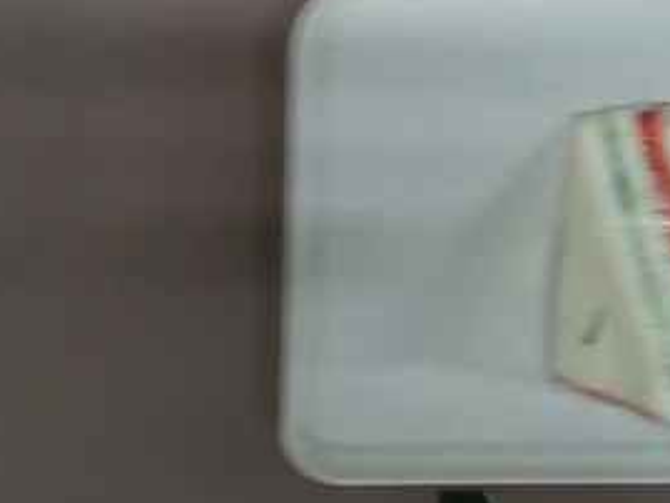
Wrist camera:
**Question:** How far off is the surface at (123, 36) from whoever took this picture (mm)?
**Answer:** 431

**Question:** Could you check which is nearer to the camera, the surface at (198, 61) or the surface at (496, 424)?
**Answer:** surface at (198, 61)

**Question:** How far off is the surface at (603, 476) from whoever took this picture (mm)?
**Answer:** 550

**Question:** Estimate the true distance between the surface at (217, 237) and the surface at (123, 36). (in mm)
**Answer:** 109

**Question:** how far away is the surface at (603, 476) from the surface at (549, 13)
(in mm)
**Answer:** 256

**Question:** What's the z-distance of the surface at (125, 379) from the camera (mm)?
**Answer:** 499

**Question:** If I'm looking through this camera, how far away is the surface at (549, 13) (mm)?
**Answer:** 448

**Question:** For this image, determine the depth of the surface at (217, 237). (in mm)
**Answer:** 475

